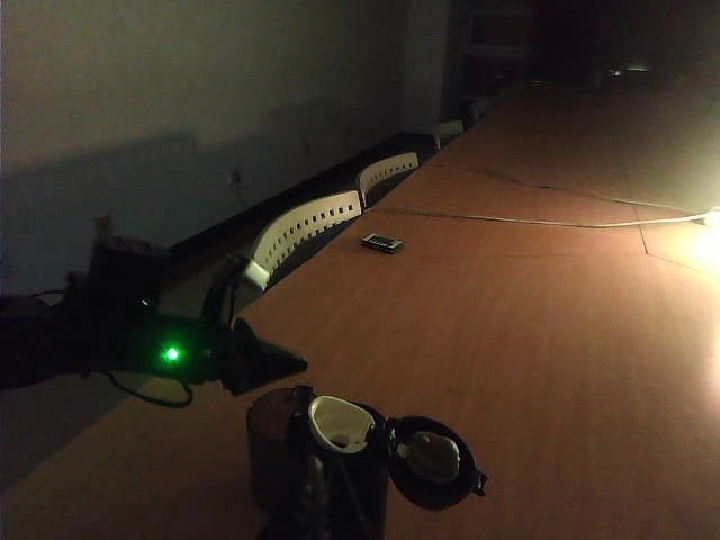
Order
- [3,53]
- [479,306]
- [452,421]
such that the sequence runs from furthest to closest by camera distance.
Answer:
[3,53] > [479,306] > [452,421]

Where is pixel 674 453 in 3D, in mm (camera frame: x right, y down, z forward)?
(363, 219, 606)

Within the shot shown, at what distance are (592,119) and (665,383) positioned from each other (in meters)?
2.60

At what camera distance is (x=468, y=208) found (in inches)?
56.99

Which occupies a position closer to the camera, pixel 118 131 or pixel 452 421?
pixel 452 421

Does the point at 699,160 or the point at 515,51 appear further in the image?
the point at 515,51

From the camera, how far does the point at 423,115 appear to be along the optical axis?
613.0cm

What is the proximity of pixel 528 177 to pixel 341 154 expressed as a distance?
10.038ft

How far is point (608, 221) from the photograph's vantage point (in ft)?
4.55

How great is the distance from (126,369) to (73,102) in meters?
2.11

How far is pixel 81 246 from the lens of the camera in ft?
7.53

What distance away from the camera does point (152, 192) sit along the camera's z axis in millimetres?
2630

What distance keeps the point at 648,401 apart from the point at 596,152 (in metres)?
1.72

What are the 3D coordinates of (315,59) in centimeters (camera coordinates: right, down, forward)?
(-38.9, -160.0, 392.5)

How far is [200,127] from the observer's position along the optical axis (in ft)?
9.42

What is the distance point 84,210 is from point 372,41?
3444 millimetres

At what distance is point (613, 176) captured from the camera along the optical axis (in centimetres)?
182.3

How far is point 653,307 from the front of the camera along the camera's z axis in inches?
37.03

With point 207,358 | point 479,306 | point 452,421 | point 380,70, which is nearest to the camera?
point 207,358

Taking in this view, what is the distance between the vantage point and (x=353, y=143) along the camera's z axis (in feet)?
15.99

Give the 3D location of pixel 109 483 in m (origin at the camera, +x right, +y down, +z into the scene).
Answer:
(-0.271, 0.227, 0.542)

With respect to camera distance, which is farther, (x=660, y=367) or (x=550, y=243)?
(x=550, y=243)

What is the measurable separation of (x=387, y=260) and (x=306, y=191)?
3.12 m
